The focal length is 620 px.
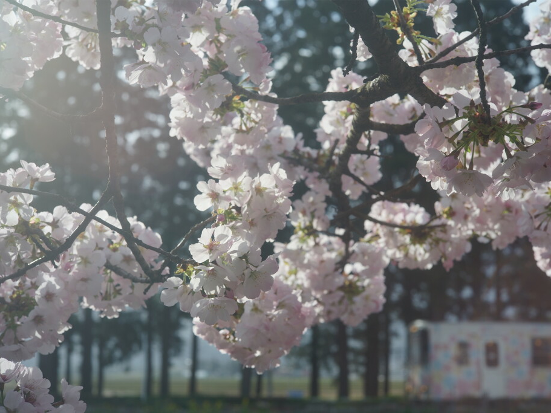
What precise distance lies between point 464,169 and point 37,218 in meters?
2.06

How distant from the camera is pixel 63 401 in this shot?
2.83m

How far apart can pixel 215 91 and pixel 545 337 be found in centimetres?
1748

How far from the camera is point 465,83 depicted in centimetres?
345

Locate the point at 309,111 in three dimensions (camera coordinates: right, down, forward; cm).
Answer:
(103, -285, 1870)

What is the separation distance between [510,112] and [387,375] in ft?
82.3

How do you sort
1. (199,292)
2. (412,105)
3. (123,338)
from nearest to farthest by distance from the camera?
(199,292)
(412,105)
(123,338)

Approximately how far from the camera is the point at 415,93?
10.4 ft

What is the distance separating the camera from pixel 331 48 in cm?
1754

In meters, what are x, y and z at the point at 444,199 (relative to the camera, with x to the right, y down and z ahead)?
(1.18, -0.05, 4.35)

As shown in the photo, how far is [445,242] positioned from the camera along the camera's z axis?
4.51 metres

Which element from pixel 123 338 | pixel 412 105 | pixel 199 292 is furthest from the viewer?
pixel 123 338

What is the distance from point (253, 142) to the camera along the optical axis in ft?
13.2

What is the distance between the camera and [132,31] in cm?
289

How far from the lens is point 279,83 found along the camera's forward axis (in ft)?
57.2

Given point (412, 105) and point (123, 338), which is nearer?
point (412, 105)

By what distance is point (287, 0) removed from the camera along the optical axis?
743 inches

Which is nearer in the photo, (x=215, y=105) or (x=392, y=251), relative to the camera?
(x=215, y=105)

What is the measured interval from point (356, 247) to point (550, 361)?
51.2 ft

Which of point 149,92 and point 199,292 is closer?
point 199,292

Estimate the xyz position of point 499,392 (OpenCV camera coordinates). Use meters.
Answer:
(6.22, 5.17, 17.27)

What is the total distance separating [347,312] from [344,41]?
1346 centimetres

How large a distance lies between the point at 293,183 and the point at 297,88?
15148 millimetres
